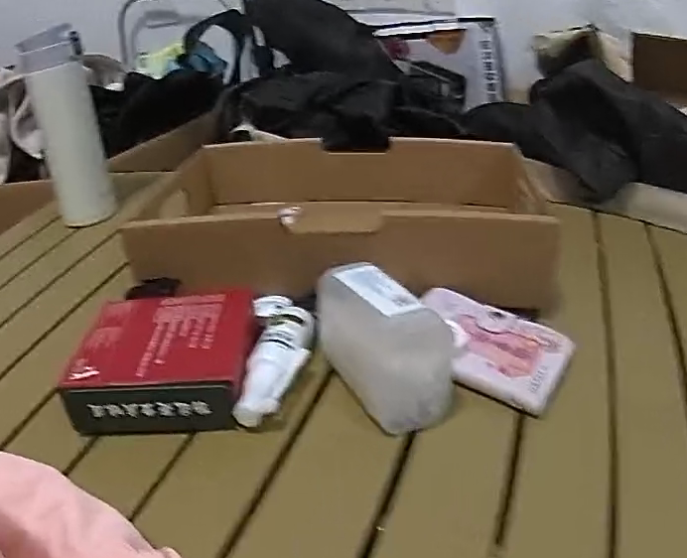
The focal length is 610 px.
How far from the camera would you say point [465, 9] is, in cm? I'd say 106.5 cm.
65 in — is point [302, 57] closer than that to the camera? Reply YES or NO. YES
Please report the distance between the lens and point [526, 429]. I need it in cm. I'd estimate 33.1 cm.
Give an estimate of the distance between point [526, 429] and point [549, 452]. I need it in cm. That's roughly 2.1 cm.
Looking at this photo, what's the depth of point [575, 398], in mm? That's 354 mm.
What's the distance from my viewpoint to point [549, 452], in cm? That's 31.4 cm.
